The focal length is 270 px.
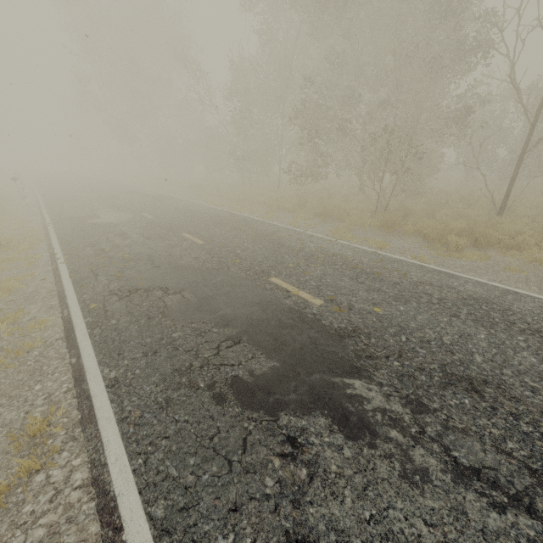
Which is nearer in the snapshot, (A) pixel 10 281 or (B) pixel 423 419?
(B) pixel 423 419

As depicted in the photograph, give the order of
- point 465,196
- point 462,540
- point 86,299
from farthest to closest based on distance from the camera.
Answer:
point 465,196 > point 86,299 > point 462,540

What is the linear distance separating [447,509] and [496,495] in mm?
469

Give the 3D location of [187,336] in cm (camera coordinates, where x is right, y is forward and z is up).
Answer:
(-136, 441, -105)

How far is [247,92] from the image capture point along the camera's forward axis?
18.9 metres

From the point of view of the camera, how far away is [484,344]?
13.0ft

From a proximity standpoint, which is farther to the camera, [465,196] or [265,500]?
[465,196]

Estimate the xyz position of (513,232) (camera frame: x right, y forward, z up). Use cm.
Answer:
(796, 892, 127)

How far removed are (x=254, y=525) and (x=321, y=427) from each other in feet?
3.46

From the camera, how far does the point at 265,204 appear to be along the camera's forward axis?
15.3 m

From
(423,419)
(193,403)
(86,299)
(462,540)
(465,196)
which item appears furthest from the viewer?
(465,196)

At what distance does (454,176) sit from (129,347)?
29.9 meters

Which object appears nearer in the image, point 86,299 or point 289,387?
point 289,387

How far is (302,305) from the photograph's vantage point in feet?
16.6

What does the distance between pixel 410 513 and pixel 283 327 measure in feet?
8.75

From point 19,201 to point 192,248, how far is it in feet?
65.4

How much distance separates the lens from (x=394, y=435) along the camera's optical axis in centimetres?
277

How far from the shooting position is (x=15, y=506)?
252 cm

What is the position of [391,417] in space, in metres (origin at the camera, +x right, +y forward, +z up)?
(1.30, 2.95, -1.59)

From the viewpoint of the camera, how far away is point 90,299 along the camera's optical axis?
5.71m

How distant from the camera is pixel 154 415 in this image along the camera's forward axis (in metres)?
3.15

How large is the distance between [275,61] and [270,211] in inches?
483

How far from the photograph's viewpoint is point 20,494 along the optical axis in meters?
2.62
